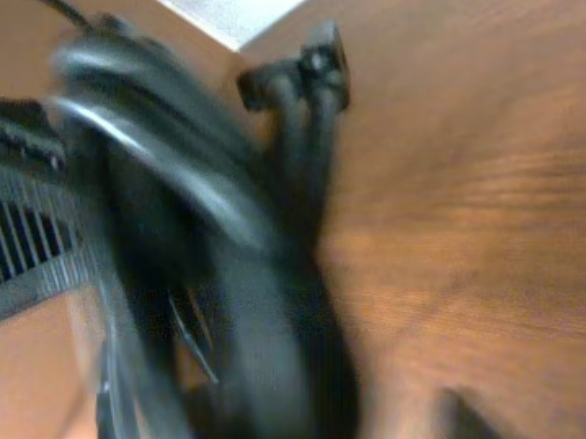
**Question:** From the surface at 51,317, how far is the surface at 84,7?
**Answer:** 53.3 centimeters

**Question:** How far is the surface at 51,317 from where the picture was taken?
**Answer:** 92.2 centimeters

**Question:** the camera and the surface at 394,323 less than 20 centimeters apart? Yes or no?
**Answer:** no

